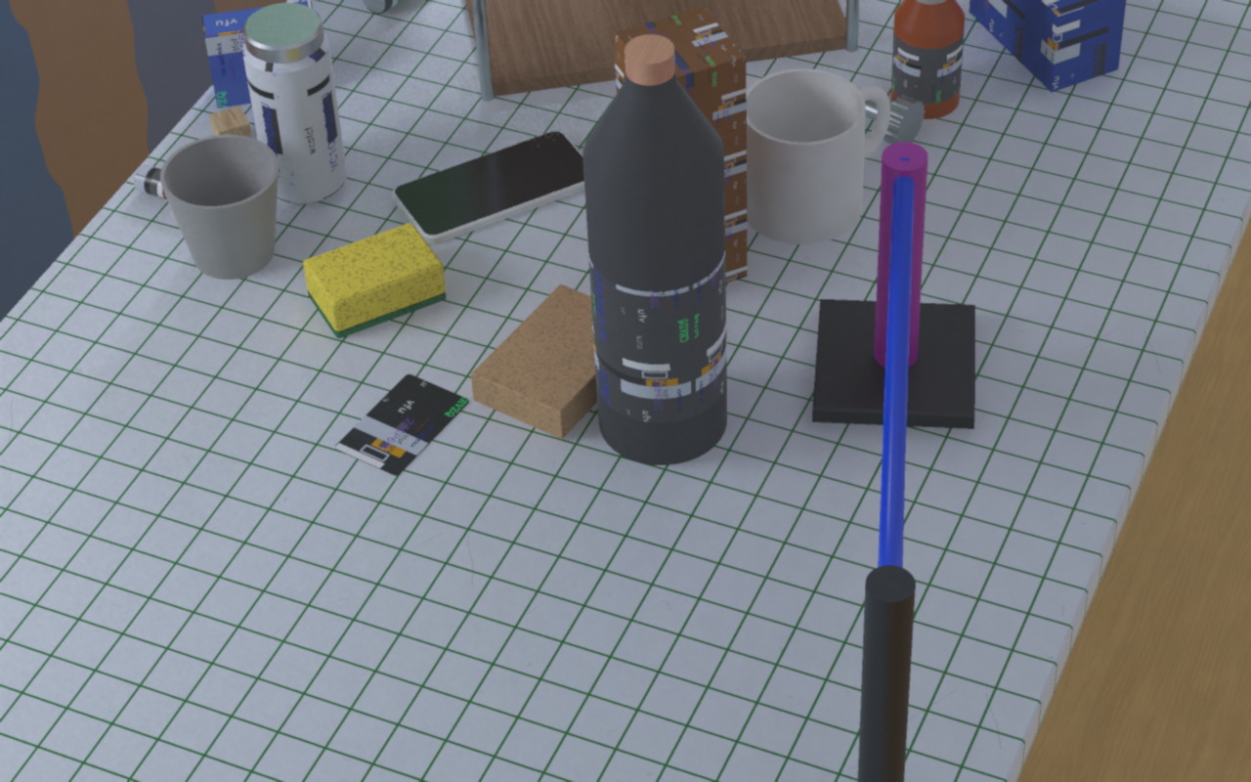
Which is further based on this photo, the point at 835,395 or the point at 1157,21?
the point at 1157,21

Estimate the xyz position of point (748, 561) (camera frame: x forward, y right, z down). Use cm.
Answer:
(171.0, 7.9, 11.0)

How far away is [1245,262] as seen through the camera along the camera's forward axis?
3146 mm

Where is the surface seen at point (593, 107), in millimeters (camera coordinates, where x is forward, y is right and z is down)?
(2064, -25, -221)

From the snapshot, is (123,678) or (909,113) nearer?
(123,678)

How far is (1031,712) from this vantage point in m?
1.611

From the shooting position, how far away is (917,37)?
1988mm

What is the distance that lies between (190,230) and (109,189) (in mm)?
697

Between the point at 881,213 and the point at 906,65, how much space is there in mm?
311

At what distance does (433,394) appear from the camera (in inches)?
72.17

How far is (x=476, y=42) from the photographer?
80.28 inches

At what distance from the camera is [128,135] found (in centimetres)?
256.9

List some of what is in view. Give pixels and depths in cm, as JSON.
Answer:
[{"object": "phone", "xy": [492, 187], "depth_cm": 198.4}, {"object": "card", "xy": [402, 424], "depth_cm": 181.2}]

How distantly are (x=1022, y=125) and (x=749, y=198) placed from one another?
9.47 inches

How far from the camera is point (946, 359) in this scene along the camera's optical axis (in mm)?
1820

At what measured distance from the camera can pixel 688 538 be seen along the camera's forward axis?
172.7cm

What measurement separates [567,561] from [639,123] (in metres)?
0.298

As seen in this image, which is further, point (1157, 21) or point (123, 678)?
point (1157, 21)
